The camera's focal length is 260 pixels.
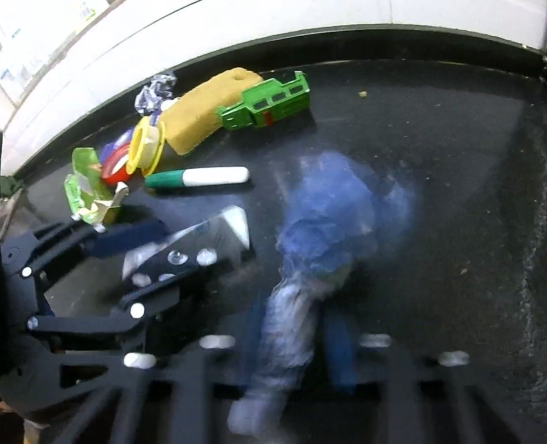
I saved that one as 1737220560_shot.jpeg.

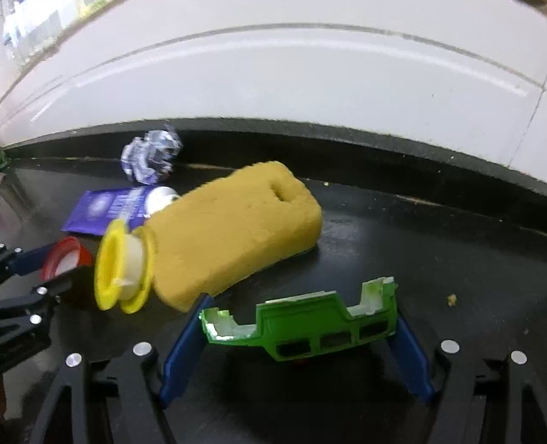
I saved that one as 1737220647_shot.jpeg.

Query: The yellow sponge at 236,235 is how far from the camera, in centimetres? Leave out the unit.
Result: 13.5
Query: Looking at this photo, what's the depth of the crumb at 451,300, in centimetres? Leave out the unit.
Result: 12.4
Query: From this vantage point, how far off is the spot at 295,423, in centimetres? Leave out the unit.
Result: 9.8
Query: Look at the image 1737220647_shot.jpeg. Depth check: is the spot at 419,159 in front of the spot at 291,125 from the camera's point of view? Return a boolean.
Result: True
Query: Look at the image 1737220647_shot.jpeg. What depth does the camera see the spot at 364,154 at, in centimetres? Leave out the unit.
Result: 16.4
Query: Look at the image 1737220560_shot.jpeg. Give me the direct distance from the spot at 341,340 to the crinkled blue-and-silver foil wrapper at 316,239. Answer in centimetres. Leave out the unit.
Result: 3.7
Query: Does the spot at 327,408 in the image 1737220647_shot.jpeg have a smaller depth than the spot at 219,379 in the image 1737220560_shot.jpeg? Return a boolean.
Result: False
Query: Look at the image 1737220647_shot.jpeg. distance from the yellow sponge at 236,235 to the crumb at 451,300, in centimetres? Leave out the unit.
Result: 13.2
